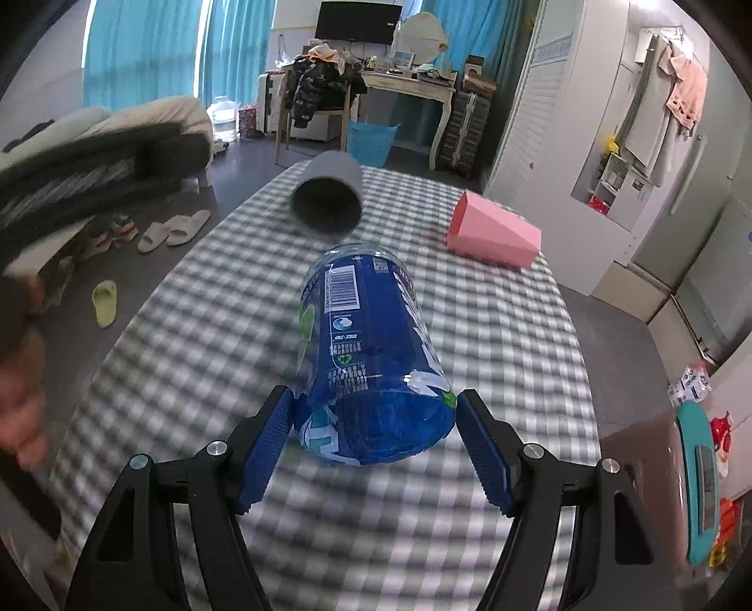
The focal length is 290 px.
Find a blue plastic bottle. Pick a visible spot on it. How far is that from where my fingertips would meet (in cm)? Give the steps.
Where the fingertips would meet: pixel (377, 394), depth ≈ 12.9 cm
Blue plastic bottle: pixel (374, 393), depth ≈ 9.2 cm
Ahead = object depth - fingertip depth = 9.2 - 12.9 = -3.7 cm
Right of the fingertips ≈ -0.1 cm
Down from the fingertips ≈ -1.1 cm
Straight-line distance = √(ahead² + right² + down²) = √((-3.7)² + (-0.1)² + (-1.1)²) = 3.9 cm
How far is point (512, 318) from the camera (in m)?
0.247
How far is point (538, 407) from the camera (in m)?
0.187
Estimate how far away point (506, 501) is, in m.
0.061
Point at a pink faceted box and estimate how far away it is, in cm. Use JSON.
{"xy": [487, 232], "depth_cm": 27.2}
